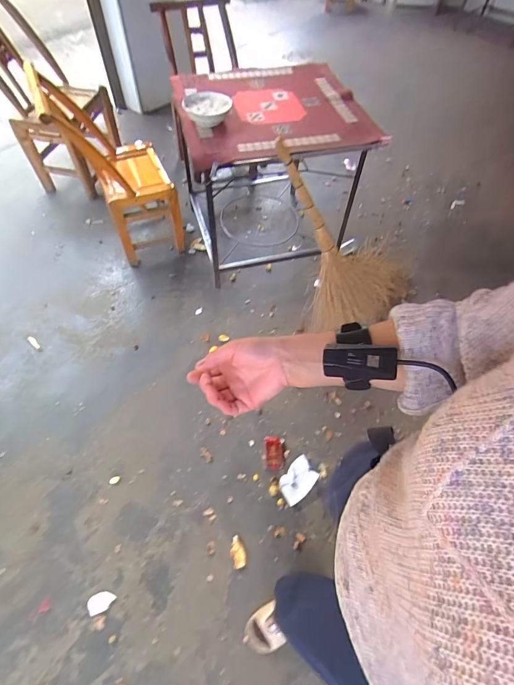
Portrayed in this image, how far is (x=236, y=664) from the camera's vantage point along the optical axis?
3.229 ft

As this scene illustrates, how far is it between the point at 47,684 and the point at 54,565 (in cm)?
27.0

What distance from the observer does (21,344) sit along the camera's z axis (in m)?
1.536

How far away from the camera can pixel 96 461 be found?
1.266 metres

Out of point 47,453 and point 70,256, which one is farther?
point 70,256

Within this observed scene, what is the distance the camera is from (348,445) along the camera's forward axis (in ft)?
4.354

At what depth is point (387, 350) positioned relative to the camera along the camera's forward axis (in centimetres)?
35.7

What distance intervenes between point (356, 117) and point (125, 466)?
5.011 feet

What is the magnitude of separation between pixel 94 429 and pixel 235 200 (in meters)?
1.375

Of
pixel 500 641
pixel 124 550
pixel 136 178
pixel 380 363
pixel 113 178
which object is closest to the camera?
pixel 500 641

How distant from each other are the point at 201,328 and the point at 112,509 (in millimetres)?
759

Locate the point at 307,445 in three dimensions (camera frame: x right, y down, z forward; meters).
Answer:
(0.181, 0.372, 1.331)

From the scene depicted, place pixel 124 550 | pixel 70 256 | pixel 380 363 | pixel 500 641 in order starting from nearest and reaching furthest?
pixel 500 641, pixel 380 363, pixel 124 550, pixel 70 256

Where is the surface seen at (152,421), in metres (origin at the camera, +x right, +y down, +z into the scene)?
(-0.384, 0.289, 1.357)

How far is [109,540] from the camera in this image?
3.731 feet

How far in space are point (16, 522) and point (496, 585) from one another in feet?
4.591

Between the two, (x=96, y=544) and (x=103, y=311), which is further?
(x=103, y=311)

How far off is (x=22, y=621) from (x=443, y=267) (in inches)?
82.42

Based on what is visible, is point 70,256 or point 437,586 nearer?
point 437,586

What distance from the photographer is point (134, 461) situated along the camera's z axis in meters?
1.273

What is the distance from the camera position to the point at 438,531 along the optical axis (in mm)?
213

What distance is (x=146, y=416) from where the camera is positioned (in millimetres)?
1367

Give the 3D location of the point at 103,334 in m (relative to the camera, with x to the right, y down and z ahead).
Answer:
(-0.651, -0.033, 1.567)
